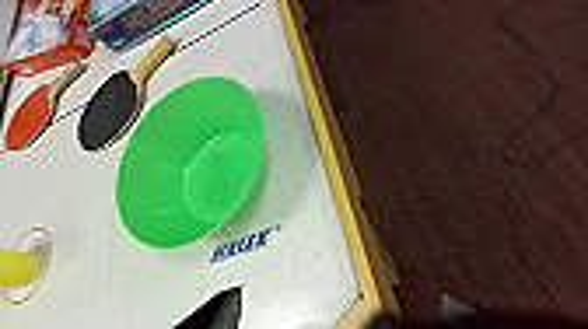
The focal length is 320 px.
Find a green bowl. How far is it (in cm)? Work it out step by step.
Position in the image: (190, 162)
Edge pixels: (154, 108), (227, 219)
Size in the image = sqrt((227 - 154)^2 + (219 - 108)^2) = 133 px
True size: about 16.7 cm
Depth = focal length * true size / size in the image = 320 * 16.7 / 133 = 40.2 cm
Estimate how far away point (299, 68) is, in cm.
39.3
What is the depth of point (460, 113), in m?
1.066
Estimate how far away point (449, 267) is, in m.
0.919
